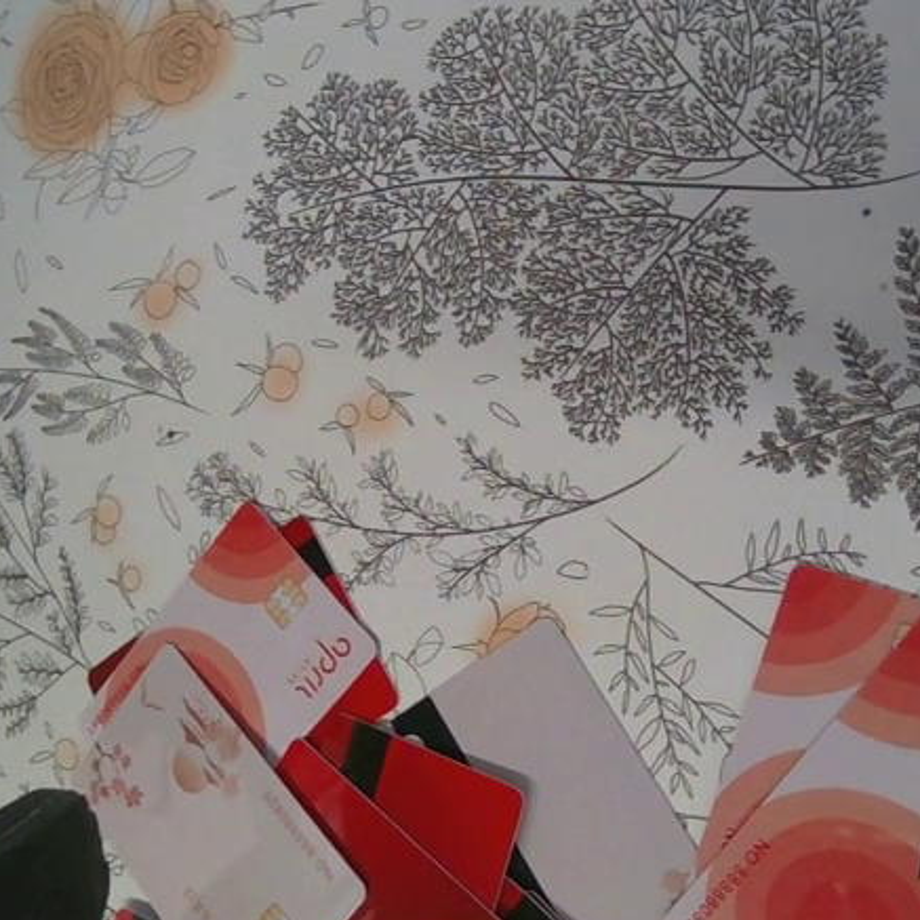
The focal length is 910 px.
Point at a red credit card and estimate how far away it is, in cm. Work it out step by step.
Position in the image: (449, 805)
Endpoints: (398, 824), (456, 760)
Apparent span = sqrt((456 - 398)**2 + (824 - 760)**2) = 86 px
True span ~ 2.1 cm
Depth = focal length * true span / apparent span = 910 * 2.1 / 86 = 22.2 cm
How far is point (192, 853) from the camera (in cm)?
23.0
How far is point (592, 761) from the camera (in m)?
0.196
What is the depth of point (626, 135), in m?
0.198
